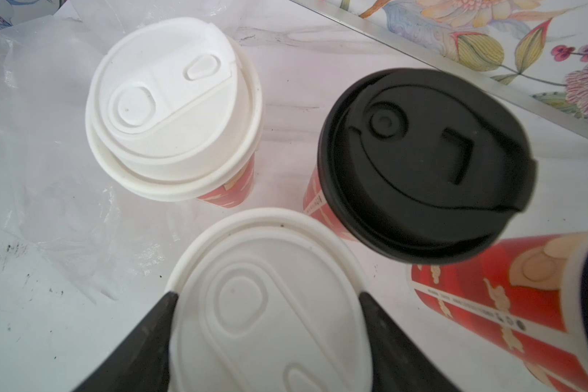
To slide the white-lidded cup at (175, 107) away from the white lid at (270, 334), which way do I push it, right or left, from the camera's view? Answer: left
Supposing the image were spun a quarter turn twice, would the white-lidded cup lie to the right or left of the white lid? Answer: right
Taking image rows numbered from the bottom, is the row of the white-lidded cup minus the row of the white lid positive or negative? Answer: positive
